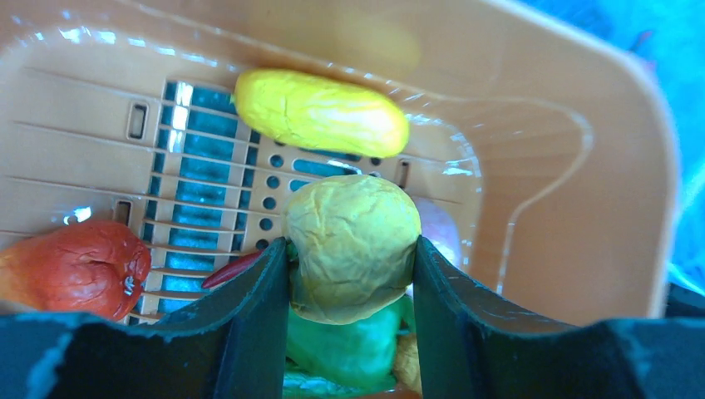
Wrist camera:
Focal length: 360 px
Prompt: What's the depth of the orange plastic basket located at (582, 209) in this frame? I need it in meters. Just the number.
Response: 0.232

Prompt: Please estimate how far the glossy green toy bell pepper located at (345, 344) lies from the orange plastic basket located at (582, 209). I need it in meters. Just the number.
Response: 0.175

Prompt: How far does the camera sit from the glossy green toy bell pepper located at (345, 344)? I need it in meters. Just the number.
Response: 0.222

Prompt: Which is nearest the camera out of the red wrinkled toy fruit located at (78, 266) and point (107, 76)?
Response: red wrinkled toy fruit located at (78, 266)

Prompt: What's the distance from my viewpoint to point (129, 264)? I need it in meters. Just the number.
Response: 0.201

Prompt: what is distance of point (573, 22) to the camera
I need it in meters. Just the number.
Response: 0.375

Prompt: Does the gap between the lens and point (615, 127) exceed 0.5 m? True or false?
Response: False

